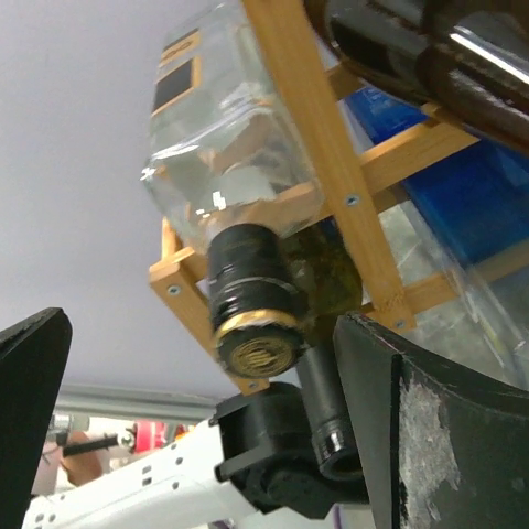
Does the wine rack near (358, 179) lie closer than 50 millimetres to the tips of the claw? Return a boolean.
false
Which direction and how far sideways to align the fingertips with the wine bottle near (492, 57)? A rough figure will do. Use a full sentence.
Seen from the wrist camera, the wine bottle near (492, 57) is offset from the fingertips by 96 millimetres right.
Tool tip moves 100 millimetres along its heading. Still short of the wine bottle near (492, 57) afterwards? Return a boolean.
false
